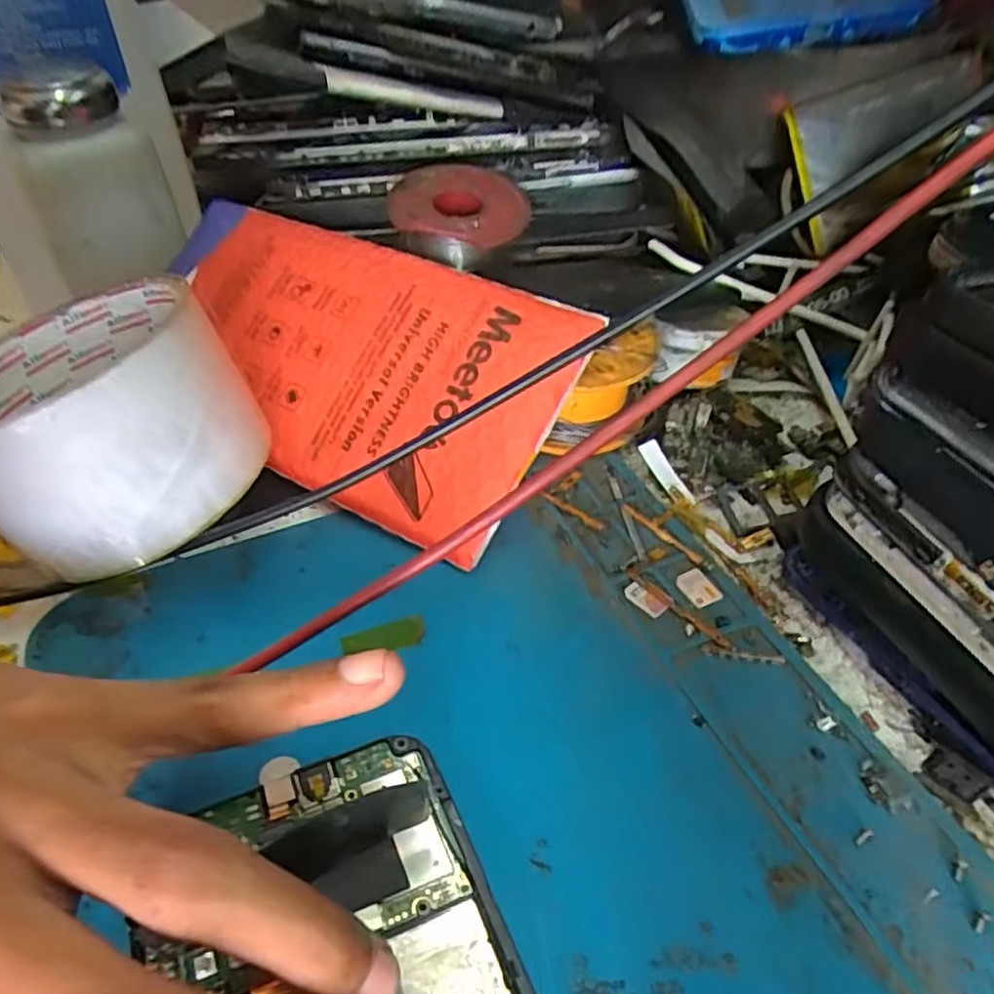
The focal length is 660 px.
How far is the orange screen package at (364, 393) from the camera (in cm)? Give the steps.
Endpoints: (182, 251), (577, 378)
Physical span ≈ 14.6 cm
Span in pixels = √((577 − 182)² + (378 − 251)²) = 415 px
Distance from the camera = focal length × physical span / span in pixels = 660 × 14.6 / 415 = 23.2 cm
